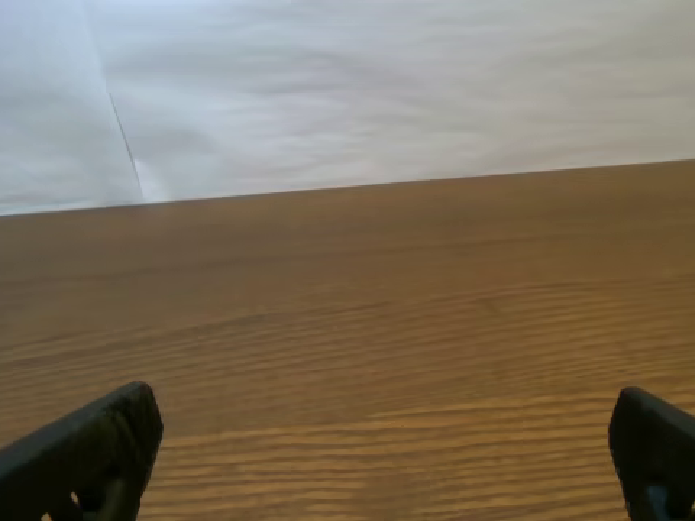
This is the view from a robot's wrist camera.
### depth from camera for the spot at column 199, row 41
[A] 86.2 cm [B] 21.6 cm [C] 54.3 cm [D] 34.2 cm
C

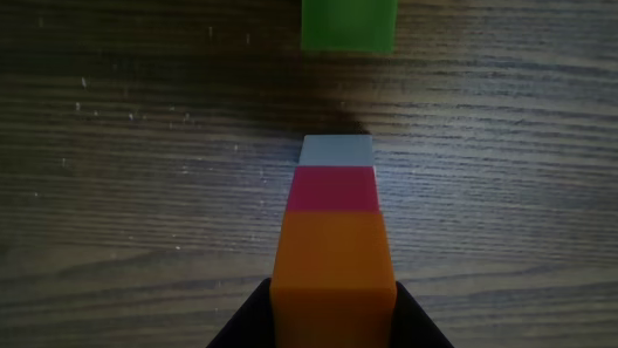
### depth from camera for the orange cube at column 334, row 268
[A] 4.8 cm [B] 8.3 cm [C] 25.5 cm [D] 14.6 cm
B

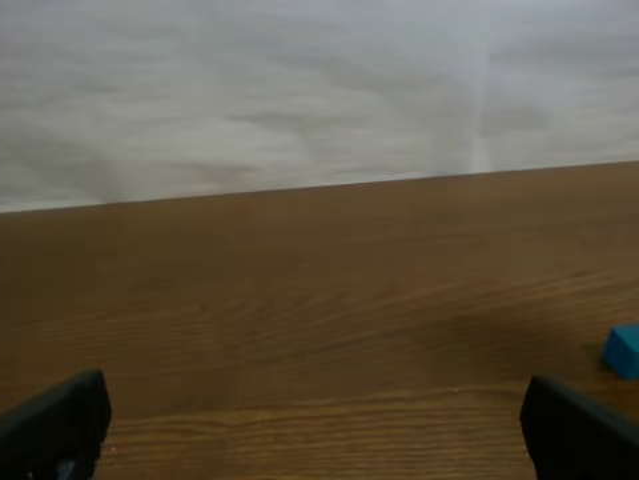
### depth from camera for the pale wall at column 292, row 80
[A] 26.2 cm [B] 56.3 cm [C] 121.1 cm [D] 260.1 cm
B

